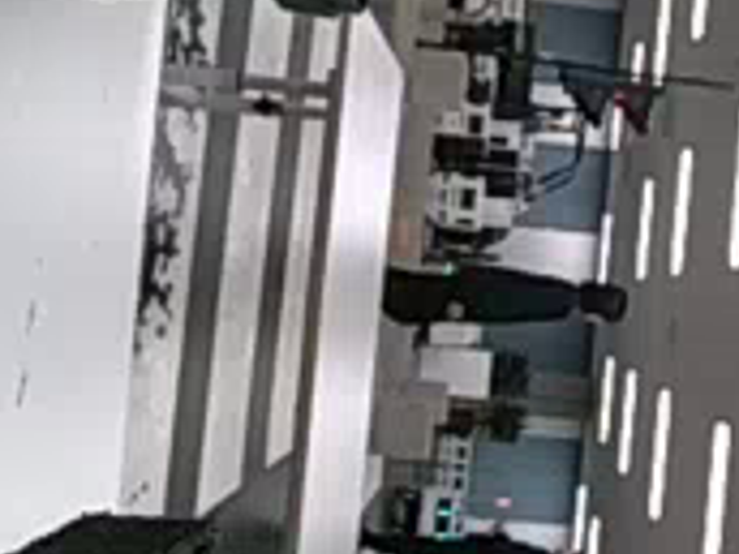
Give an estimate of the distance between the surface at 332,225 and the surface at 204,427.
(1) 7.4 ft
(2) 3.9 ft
1

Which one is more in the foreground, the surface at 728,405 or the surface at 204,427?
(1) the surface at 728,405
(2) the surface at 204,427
2

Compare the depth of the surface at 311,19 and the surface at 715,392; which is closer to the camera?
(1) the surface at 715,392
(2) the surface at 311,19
2

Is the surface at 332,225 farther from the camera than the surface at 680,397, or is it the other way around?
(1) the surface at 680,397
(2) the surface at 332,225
1

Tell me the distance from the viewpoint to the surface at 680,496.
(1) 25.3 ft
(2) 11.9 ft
1

